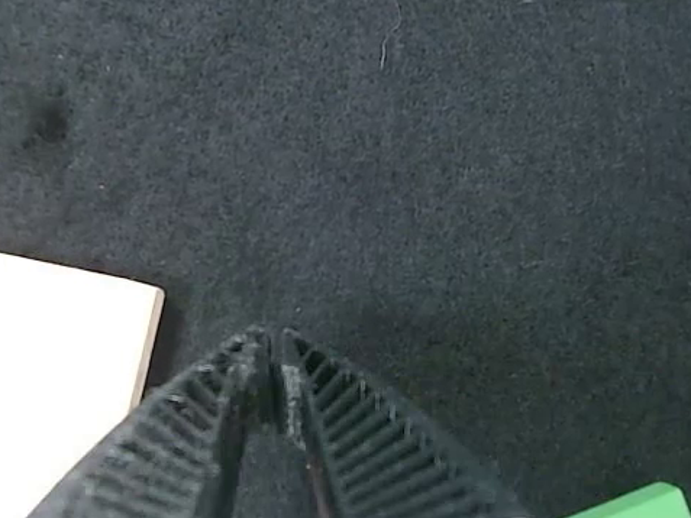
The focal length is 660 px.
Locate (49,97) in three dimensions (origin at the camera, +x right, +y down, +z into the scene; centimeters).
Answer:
(-7.0, -3.8, 15.3)

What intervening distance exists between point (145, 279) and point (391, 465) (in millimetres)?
80

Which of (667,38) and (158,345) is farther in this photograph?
(667,38)

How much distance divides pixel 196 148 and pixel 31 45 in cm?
4.6

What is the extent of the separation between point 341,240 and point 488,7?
0.232 ft

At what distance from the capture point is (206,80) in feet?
0.518

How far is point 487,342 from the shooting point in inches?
6.13

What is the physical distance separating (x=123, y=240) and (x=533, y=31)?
0.113 meters

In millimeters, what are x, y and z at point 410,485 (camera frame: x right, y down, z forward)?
(9, 31, 91)

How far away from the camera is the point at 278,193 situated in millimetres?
156

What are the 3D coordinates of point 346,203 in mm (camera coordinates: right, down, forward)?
(0, -13, 157)

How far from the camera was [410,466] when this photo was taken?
3.72 inches

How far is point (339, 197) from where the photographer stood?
0.157 metres

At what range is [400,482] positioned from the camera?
0.300 ft

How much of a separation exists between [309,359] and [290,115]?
0.065 metres

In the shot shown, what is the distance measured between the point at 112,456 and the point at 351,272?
7.5cm

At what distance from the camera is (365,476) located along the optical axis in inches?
3.66

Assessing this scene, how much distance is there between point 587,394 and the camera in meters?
0.157

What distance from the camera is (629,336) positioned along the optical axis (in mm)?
160
